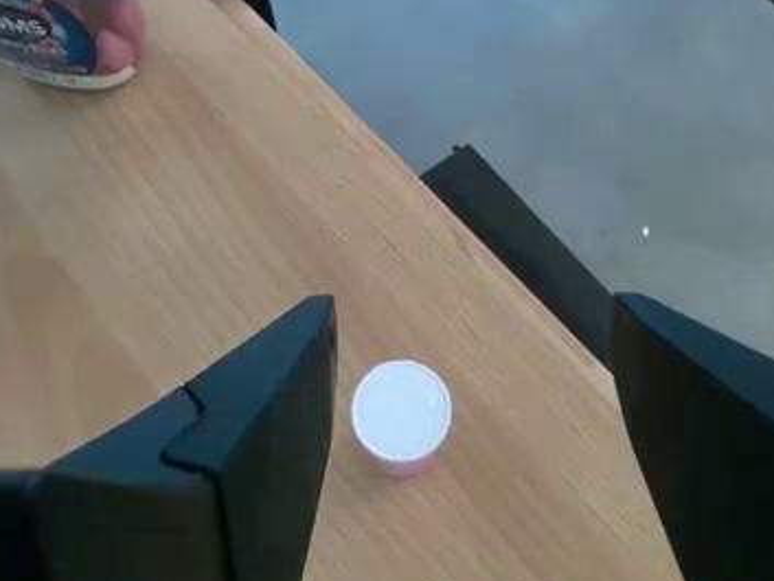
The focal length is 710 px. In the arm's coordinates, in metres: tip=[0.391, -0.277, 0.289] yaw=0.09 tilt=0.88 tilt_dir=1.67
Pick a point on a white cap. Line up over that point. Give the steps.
White cap: at (400, 406)
Spot straight below the gripper: (451, 476)
Gap right in the image ≈ -0.015 m
Gap up in the image ≈ 0.007 m
Image right, in the arm's axes = (cos(yaw), sin(yaw)) = (cos(0.09), sin(0.09)) = (0.996, 0.090)
Image up, in the arm's axes = (-sin(yaw), cos(yaw)) = (-0.090, 0.996)
Move = gap right · image right + gap up · image up = -0.015 · (0.996, 0.090) + 0.007 · (-0.090, 0.996) = (-0.016, 0.006) m
Goal = tip + move = (0.391, -0.277) + (-0.016, 0.006) = (0.375, -0.271) m
Distance to move = √((-0.016)² + 0.006²) = 0.017 m
Already lined up (within 0.02 m)? 0.017 < 0.02, so yes
